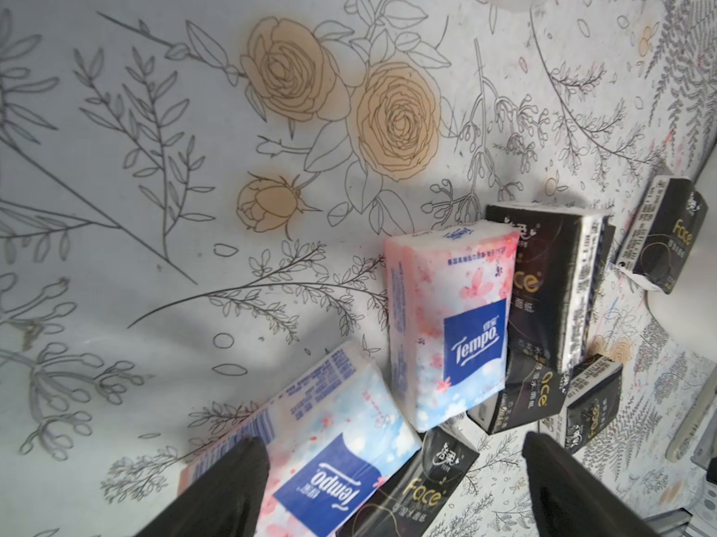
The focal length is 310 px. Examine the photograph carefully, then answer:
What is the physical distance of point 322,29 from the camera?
10.2 centimetres

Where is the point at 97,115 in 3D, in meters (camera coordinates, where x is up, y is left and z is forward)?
(0.037, 0.067, 0.088)

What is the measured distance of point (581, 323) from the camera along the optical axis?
12.1 centimetres

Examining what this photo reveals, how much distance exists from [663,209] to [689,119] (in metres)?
0.07

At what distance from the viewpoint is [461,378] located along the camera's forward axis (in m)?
0.12

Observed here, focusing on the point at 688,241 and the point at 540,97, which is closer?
the point at 540,97

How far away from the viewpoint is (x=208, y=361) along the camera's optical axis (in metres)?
0.11

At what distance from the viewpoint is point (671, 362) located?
0.945ft

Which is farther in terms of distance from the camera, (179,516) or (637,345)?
(637,345)

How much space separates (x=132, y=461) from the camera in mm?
113

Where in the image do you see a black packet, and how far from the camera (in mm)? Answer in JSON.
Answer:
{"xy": [420, 492], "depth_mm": 141}

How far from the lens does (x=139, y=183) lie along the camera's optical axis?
95 mm

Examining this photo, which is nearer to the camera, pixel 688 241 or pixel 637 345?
pixel 688 241

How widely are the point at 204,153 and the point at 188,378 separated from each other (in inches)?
2.78

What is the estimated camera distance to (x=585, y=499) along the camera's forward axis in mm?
57

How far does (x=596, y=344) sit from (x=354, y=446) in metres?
0.21

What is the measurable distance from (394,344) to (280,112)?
93mm

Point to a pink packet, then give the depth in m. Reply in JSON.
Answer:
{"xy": [338, 452], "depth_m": 0.110}

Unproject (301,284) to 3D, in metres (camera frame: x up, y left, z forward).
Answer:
(-0.006, 0.021, 0.120)
